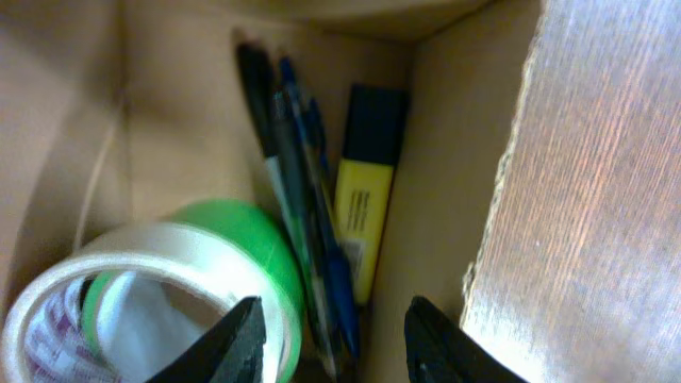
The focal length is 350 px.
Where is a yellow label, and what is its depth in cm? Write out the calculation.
Location: (363, 185)
Endpoints: (337, 228), (381, 235)
Size in pixels = sqrt((381 - 337)^2 + (235 - 228)^2) = 45 px
Physical size: about 2.3 cm
Depth = focal length * physical size / size in pixels = 350 * 2.3 / 45 = 17.9 cm
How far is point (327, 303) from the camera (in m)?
0.173
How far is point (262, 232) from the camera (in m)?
0.158
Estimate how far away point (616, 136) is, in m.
0.172
